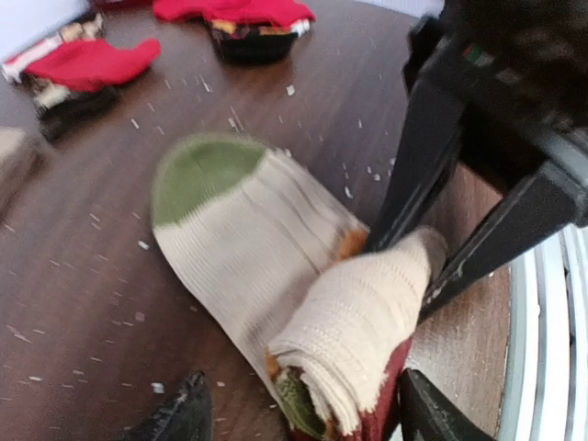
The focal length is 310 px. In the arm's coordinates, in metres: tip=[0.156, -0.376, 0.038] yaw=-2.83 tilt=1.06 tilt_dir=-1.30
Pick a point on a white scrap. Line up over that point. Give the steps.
White scrap: pixel (158, 388)
Where the gripper would land: (305, 387)
Error right in the image ≈ -0.060 m
Error up in the image ≈ -0.004 m
Image right, in the arm's axes = (cos(yaw), sin(yaw)) = (cos(-2.83), sin(-2.83)) = (-0.952, -0.307)
Image up, in the arm's axes = (-sin(yaw), cos(yaw)) = (0.307, -0.952)
Move = error right * image right + error up * image up = -0.060 * (-0.952, -0.307) + (-0.004) * (0.307, -0.952) = (0.056, 0.022) m
Target = tip + move = (0.156, -0.376) + (0.056, 0.022) = (0.212, -0.354) m
Length of the move = sqrt(0.056^2 + 0.022^2) = 0.060 m
Lined up to begin with (within 0.02 m)? 0.060 >= 0.02, so no
